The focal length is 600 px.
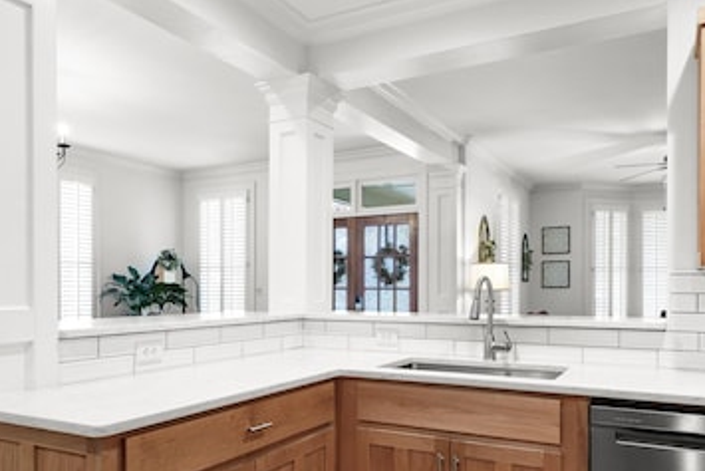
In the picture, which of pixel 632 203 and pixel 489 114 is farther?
pixel 632 203

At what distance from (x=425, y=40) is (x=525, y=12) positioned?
51 cm

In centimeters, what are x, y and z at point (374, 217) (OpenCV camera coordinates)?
(27, -19, 690)

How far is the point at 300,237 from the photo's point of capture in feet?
11.2

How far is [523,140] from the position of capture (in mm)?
6191

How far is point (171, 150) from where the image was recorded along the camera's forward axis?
7.03m

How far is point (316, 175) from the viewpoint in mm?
3496

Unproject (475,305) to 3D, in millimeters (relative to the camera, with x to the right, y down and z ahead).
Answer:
(595, 336, 2810)

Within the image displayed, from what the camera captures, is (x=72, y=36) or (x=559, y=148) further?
(x=559, y=148)

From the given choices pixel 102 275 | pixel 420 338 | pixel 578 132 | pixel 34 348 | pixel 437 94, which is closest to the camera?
pixel 34 348

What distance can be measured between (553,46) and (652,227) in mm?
6198

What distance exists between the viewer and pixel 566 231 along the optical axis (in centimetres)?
832

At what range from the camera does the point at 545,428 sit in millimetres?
1942

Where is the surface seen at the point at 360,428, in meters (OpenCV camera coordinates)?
(0.04, 0.76, 2.31)

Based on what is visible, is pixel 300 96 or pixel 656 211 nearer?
pixel 300 96

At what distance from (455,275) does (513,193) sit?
87.5 inches

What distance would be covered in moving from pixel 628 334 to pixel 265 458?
156 cm

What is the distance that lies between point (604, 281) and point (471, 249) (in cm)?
281

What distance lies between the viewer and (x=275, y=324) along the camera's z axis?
3096 mm

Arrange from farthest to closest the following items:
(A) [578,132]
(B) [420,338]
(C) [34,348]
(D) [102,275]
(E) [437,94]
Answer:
(D) [102,275], (A) [578,132], (E) [437,94], (B) [420,338], (C) [34,348]

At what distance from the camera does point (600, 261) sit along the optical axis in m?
8.14

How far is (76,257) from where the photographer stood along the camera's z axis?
6923 millimetres

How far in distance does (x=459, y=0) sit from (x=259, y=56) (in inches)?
40.5
